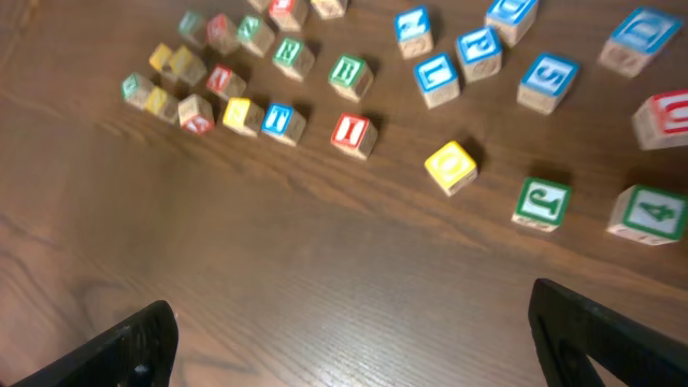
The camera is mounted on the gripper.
To line the green-faced cube at [543, 200] up with the gripper, the robot's other arm would have to move it in this image to the left.
From the camera's view, the yellow-faced cube at [449, 165] is located, with respect to the hand, on the right.
